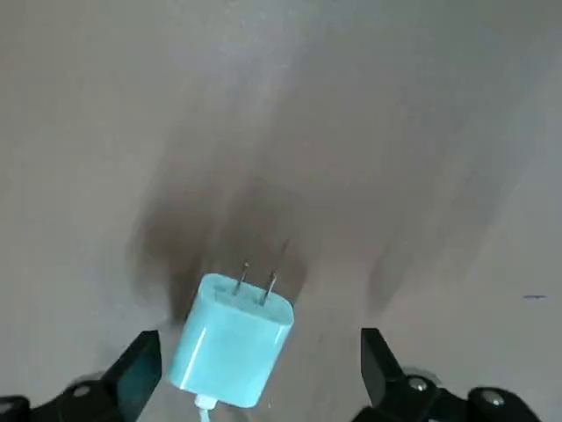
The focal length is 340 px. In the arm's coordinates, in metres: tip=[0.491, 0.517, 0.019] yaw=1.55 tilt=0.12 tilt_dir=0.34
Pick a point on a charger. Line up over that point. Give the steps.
Charger: pixel (232, 342)
Going straight down, the gripper lands at: (263, 331)
Offset right in the image ≈ -0.012 m
Offset up in the image ≈ 0.006 m (as if seen from straight overhead; perspective puts the point's pixel below the landing spot)
Image right, in the arm's axes = (cos(yaw), sin(yaw)) = (cos(1.55), sin(1.55)) = (0.021, 1.000)
Image up, in the arm's axes = (-sin(yaw), cos(yaw)) = (-1.000, 0.021)
Move = offset right × image right + offset up × image up = -0.012 × (0.021, 1.000) + 0.006 × (-1.000, 0.021) = (-0.006, -0.012) m
New position = tip + move = (0.491, 0.517) + (-0.006, -0.012) = (0.485, 0.505) m
Distance to move = √((-0.006)² + (-0.012)²) = 0.013 m
Lined up before moving (within 0.02 m)? 0.013 < 0.02, so yes
